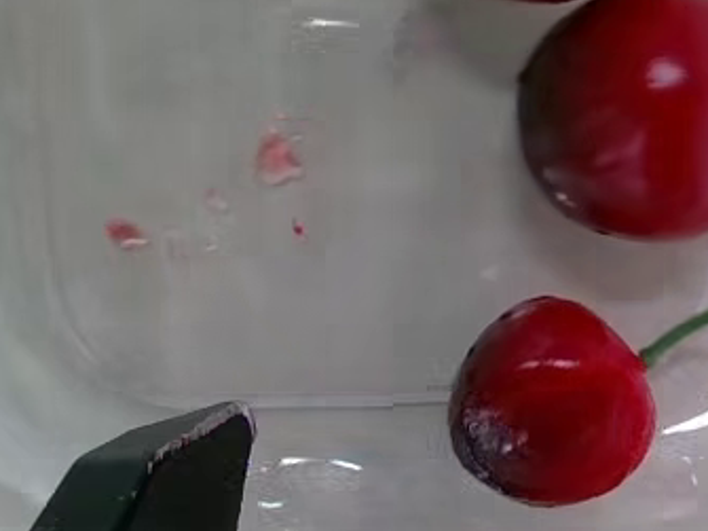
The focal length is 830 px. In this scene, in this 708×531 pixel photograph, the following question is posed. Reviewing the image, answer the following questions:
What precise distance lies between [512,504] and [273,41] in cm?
7.7

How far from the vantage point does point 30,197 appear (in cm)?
12.1

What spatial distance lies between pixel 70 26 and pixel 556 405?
0.262ft

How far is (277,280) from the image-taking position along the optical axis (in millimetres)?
124

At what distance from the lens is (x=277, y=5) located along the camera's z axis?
11.7 centimetres

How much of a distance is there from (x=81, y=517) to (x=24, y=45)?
0.072 metres

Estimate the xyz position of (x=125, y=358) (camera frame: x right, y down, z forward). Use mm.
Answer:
(-33, 14, 126)

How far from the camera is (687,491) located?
0.403ft

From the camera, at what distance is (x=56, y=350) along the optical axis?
12.5cm

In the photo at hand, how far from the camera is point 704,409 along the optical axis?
0.399 ft

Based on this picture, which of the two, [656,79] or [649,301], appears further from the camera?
[649,301]

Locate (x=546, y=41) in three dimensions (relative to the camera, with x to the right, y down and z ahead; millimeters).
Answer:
(25, -29, 111)

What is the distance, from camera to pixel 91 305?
124 mm

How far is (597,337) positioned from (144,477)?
58mm

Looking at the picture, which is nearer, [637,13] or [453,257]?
[637,13]

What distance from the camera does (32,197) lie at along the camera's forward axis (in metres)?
0.121

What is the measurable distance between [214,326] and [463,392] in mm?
39

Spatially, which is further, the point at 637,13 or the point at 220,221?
the point at 220,221

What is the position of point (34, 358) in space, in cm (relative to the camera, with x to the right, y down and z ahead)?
(-4.5, 1.4, 12.4)

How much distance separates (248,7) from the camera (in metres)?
0.117
